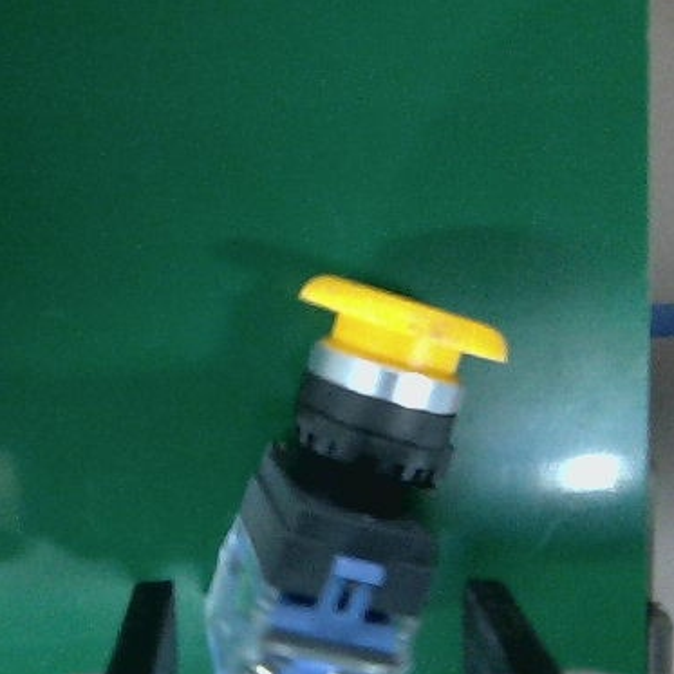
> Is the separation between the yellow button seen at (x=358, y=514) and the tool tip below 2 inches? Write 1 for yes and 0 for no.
1
